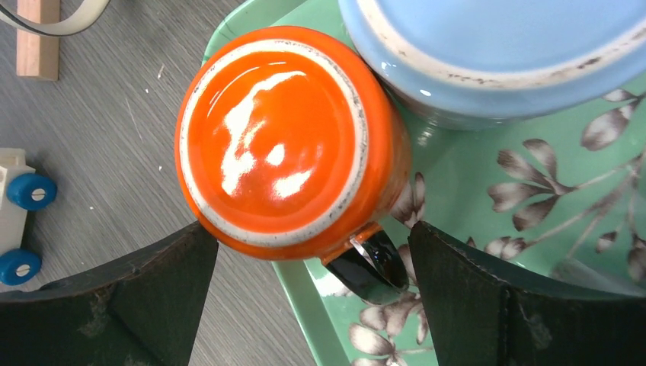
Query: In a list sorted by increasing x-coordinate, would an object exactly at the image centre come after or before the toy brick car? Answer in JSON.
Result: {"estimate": "after"}
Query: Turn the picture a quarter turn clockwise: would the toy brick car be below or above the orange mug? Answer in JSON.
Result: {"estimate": "above"}
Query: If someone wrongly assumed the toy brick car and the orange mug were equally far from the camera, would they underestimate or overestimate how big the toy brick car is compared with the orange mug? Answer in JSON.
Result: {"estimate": "underestimate"}
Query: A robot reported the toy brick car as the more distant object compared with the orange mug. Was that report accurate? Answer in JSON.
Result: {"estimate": "yes"}
